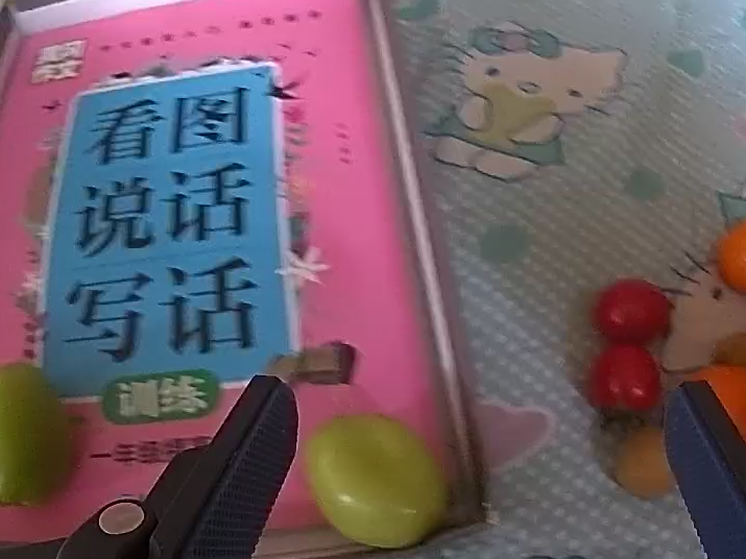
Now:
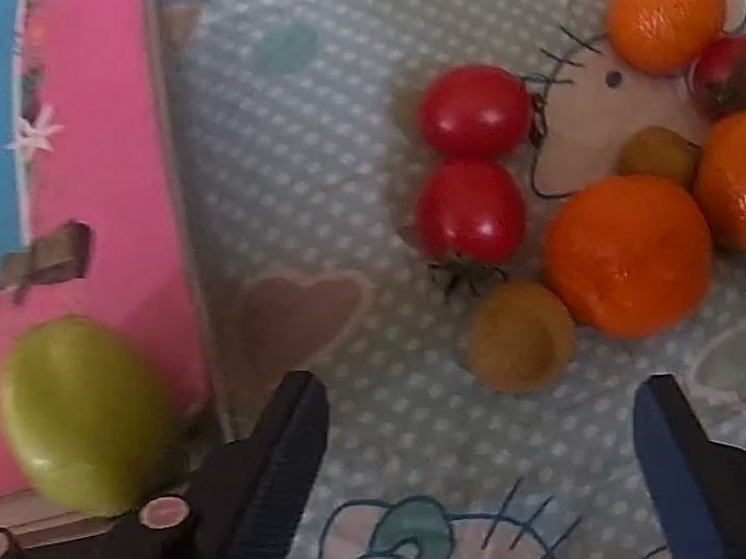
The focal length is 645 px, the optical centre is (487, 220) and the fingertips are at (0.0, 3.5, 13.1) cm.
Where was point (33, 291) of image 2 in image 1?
[302, 387]
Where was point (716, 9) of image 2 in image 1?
out of view
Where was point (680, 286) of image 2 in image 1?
out of view
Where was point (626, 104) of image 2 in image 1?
[724, 313]
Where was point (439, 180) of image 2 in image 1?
[606, 354]
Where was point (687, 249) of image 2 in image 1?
out of view
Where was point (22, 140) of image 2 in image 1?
[291, 269]
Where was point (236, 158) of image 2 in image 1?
[466, 318]
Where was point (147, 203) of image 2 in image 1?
[404, 341]
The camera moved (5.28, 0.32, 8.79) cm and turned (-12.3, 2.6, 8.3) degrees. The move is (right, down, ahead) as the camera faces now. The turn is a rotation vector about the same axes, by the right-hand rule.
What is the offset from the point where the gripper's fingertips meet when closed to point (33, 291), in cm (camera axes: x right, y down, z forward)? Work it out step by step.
In image 1: (302, 387)
Lens distortion: too large to triangulate
Depth by eye: about 14.6 cm
Right of the camera: about -12.6 cm
Down from the camera: about 2.0 cm
From the fingertips = (right, down, depth) - fingertips = (-12.6, 2.0, 14.6) - (0.0, 3.5, 13.1) = (-12.6, -1.5, 1.5) cm
Is that point where the fingertips would close? no
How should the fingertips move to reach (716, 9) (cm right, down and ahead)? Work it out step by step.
In image 1: out of view, so can't triangulate
Depth by eye: about 18.5 cm
Right of the camera: about 7.2 cm
Down from the camera: about -6.6 cm
From the fingertips = (right, down, depth) - fingertips = (7.2, -6.6, 18.5) - (0.0, 3.5, 13.1) = (7.2, -10.1, 5.4) cm
Is that point where the fingertips would close? no
